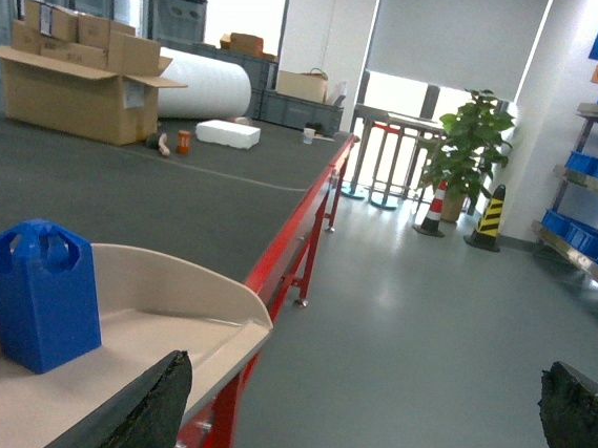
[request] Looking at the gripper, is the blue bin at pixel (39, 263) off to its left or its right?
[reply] Left.
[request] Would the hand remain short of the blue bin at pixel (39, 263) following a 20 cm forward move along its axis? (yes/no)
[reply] No.
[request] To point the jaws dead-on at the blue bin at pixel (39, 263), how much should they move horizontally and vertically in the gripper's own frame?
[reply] 19.0 cm to the left / 6.4 cm down.
